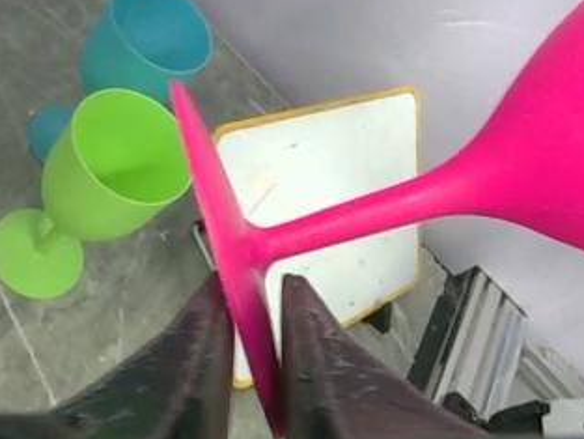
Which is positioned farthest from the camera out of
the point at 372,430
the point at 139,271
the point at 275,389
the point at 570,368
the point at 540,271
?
the point at 570,368

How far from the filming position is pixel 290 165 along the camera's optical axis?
0.598 meters

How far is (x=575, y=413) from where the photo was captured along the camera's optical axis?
1.956 feet

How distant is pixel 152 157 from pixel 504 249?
53.0 cm

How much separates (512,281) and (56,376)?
585 mm

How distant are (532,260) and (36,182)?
0.581 m

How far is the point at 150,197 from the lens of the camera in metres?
0.489

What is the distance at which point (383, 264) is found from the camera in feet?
2.399

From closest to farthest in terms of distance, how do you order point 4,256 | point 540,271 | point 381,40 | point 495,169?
1. point 495,169
2. point 4,256
3. point 381,40
4. point 540,271

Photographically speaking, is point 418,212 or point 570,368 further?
point 570,368

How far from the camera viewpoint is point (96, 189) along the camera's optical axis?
422mm

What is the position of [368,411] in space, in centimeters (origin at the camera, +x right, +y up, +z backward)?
(0.8, -2.1, -8.1)

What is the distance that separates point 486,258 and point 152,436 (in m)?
0.871

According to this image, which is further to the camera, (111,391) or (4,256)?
(4,256)

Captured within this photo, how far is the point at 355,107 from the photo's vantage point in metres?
0.660

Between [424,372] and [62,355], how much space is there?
1.294 ft

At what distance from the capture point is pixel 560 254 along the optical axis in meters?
0.859

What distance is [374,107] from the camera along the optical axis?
685 mm

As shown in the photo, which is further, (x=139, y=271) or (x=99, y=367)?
(x=139, y=271)

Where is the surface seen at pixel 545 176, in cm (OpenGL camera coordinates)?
(4.9, 0.8, -14.3)

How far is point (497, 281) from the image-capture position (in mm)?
917

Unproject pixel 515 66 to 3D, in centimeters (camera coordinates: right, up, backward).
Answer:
(22.8, 15.7, -74.9)

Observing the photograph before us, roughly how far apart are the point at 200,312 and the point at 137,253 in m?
0.509
